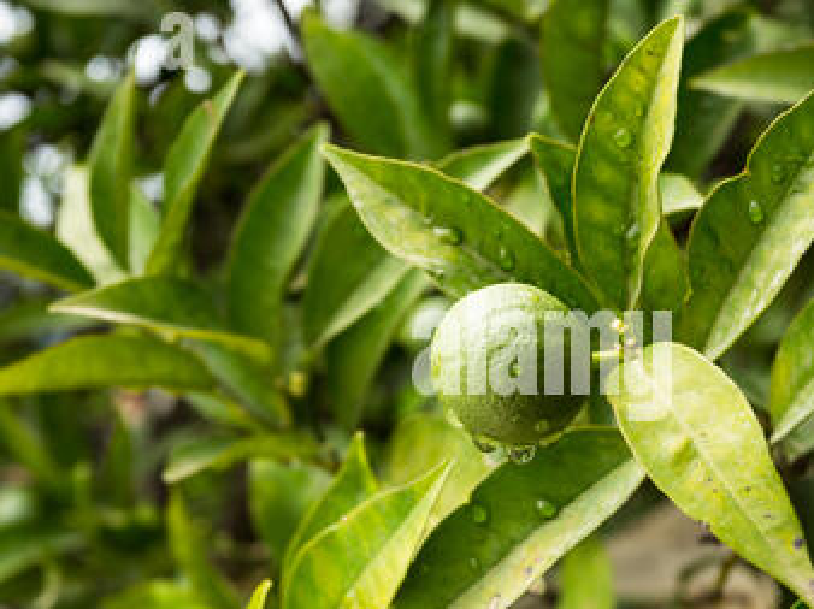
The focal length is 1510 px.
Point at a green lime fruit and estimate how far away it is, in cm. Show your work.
Location: (511, 364)
Opposite edges: (482, 290), (540, 441)
Apparent span = √((540 - 482)² + (441 - 290)²) = 162 px
Actual span ≈ 3.4 cm
Depth = focal length × actual span / apparent span = 1510 × 3.4 / 162 = 31.7 cm
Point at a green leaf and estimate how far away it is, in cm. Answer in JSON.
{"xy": [771, 208], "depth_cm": 33.9}
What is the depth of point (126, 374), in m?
0.42
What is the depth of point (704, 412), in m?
0.31
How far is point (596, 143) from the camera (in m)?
0.34
